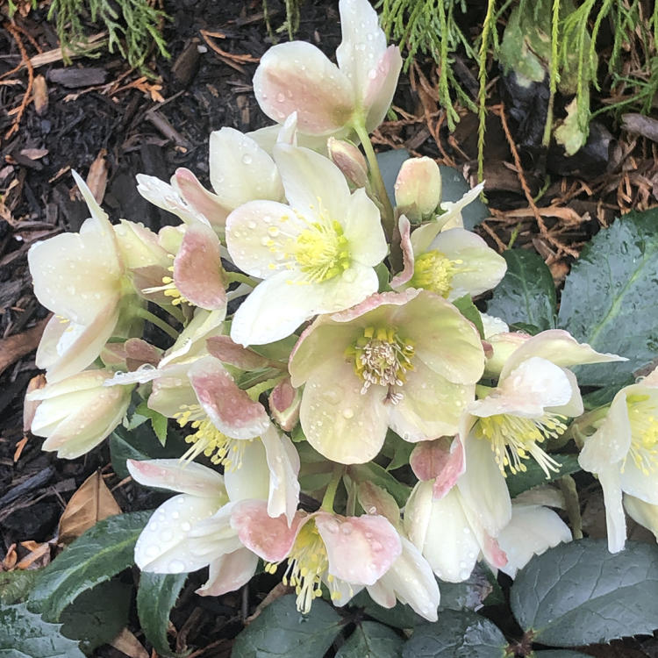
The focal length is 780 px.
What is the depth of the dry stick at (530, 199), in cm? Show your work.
Opposite edges: (502, 103), (558, 260)
True span ≈ 11.6 cm
Span in the image = sqrt((558 - 502)^2 + (260 - 103)^2) = 167 px
Depth = focal length * true span / span in the image = 780 * 11.6 / 167 = 54.2 cm
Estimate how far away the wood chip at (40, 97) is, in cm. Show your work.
Opposite edges: (38, 74), (41, 114)
True span ≈ 3.1 cm
Span in the image = sqrt((41 - 38)^2 + (114 - 74)^2) = 40 px
Depth = focal length * true span / span in the image = 780 * 3.1 / 40 = 60.5 cm
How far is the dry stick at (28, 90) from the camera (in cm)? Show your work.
Opposite edges: (14, 21), (10, 138)
True span ≈ 9.1 cm
Span in the image = sqrt((14 - 10)^2 + (138 - 21)^2) = 117 px
Depth = focal length * true span / span in the image = 780 * 9.1 / 117 = 60.7 cm
